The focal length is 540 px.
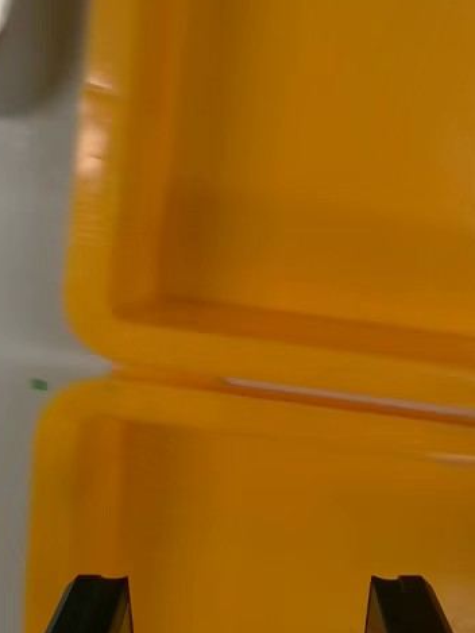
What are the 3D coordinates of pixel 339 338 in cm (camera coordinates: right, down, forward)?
(4.2, 0.9, 21.7)

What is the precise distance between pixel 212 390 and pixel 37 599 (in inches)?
4.25

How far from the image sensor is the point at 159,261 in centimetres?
25.1

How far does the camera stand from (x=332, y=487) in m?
0.260

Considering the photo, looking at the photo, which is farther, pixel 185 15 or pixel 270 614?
pixel 270 614

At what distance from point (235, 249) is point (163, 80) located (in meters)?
0.080

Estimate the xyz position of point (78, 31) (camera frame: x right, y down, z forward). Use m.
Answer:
(-0.072, -0.129, 0.245)

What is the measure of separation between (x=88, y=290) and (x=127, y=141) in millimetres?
53

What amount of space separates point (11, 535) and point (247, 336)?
0.176 meters

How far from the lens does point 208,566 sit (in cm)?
26.7

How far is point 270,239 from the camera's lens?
9.78 inches

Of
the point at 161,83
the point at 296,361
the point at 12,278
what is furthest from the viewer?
the point at 12,278

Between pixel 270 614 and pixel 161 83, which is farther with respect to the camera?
pixel 270 614

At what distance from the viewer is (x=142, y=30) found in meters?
0.185

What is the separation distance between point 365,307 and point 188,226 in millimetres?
90

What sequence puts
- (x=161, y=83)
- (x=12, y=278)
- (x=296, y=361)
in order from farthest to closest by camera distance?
(x=12, y=278)
(x=161, y=83)
(x=296, y=361)

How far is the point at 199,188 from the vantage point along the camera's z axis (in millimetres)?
248

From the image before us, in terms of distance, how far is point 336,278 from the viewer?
0.248 m

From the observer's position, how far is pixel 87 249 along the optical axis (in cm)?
18.7

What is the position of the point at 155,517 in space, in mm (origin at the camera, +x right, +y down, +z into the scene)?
(-41, 101, 266)

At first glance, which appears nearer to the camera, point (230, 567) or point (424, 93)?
point (424, 93)

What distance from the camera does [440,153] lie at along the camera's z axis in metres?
0.240

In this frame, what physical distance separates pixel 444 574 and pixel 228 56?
0.271 m
